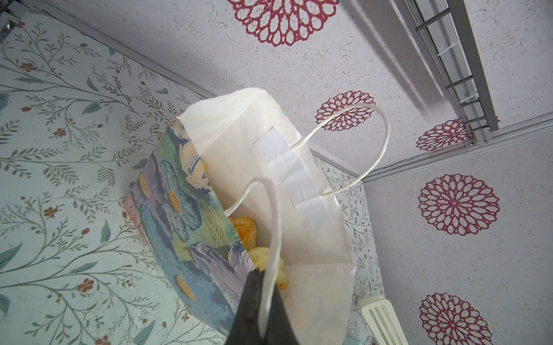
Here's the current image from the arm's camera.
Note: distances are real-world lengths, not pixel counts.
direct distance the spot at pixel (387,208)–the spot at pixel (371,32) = 0.73 meters
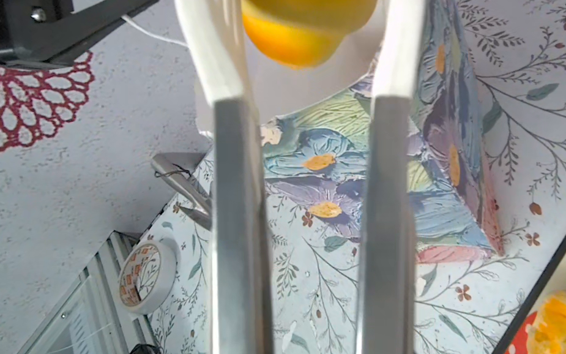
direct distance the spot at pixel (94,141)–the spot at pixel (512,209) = 0.57 meters
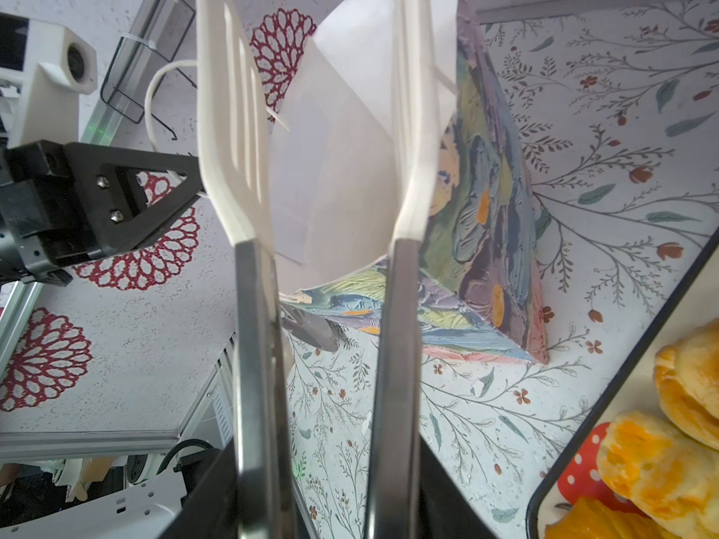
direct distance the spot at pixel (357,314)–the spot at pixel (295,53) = 0.49 meters
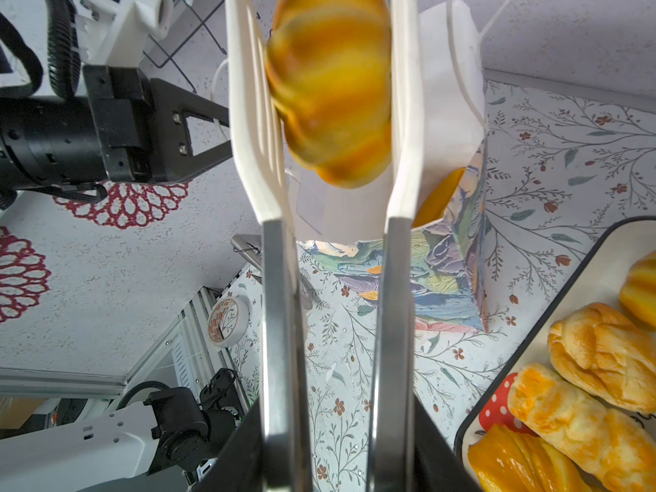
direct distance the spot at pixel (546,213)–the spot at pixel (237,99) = 0.43 meters
